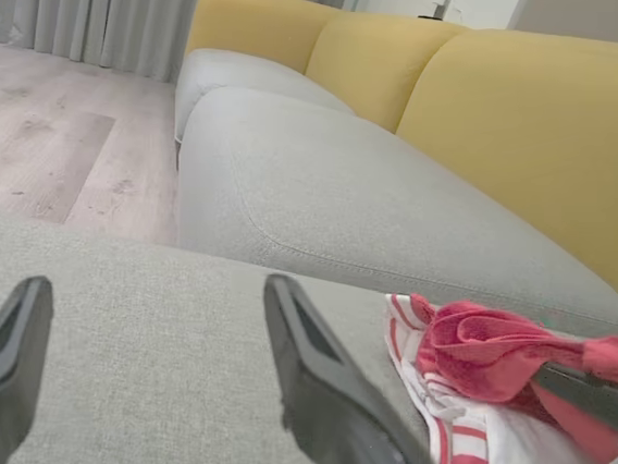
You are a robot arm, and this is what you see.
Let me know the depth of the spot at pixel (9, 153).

approximately 1.45 m

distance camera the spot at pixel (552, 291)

approximately 0.74 m

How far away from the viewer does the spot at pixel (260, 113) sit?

approximately 1.19 m

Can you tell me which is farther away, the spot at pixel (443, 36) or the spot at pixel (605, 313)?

the spot at pixel (443, 36)

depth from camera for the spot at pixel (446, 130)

approximately 1.46 m

